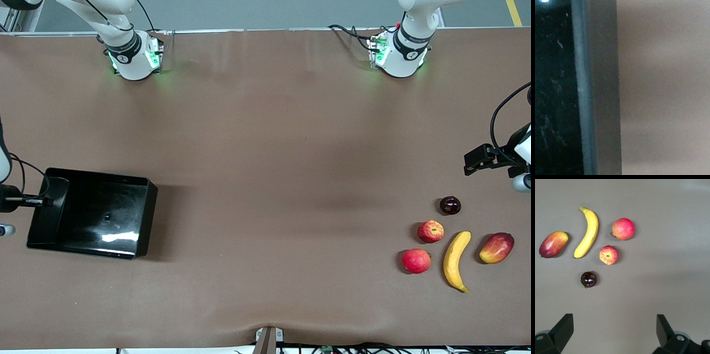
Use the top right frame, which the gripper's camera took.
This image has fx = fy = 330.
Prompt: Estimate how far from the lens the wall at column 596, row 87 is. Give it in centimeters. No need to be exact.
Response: 12 cm.

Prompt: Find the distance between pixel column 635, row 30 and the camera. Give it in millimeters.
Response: 240 mm.

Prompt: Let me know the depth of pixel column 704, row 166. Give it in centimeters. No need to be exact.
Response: 26 cm.

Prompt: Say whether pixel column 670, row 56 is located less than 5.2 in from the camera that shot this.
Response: No.

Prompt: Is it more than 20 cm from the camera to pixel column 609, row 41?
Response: No.

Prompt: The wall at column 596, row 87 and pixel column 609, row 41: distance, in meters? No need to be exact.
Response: 0.04 m.

